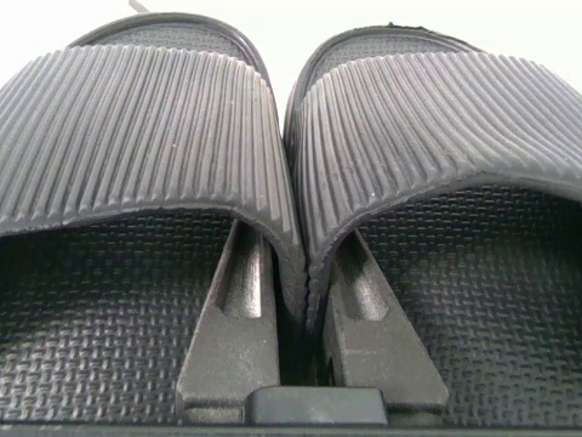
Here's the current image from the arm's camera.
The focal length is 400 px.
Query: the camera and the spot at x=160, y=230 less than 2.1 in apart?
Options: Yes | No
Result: No
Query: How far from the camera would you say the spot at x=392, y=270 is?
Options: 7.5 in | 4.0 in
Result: 4.0 in
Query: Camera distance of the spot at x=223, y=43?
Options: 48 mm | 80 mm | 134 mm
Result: 134 mm
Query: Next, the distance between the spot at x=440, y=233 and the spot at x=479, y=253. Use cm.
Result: 1.1 cm
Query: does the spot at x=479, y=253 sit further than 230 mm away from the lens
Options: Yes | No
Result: No
